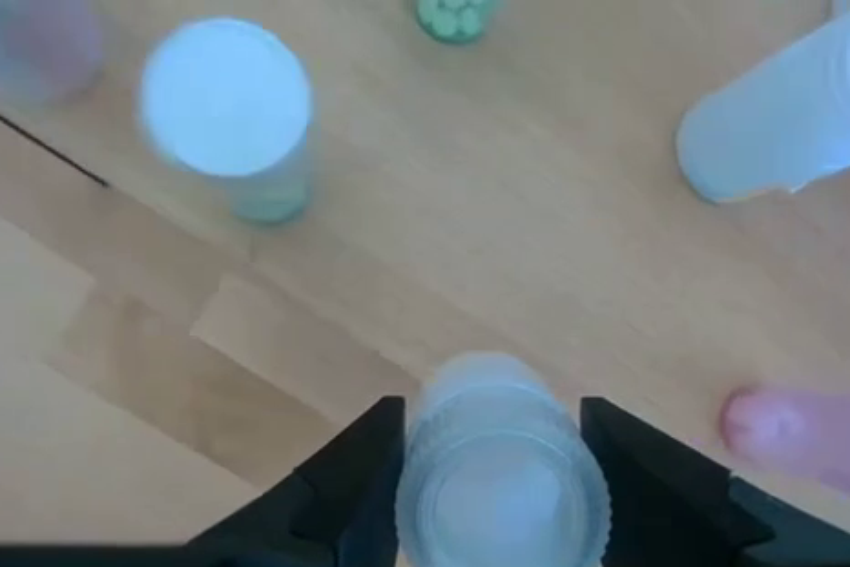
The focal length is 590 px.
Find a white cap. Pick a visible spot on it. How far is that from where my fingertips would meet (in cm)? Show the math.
Where the fingertips would meet: pixel (492, 423), depth ≈ 10.9 cm
White cap: pixel (227, 101), depth ≈ 9.6 cm
Forward = object depth - fingertip depth = 9.6 - 10.9 = -1.3 cm
Right of the fingertips ≈ -4.5 cm
Down from the fingertips ≈ -5.5 cm
Total distance = √(forward² + right² + down²) = √((-1.3)² + (-4.5)² + (-5.5)²) = 7.2 cm
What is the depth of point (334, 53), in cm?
15.9
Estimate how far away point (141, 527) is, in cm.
28.6
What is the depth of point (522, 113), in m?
0.168
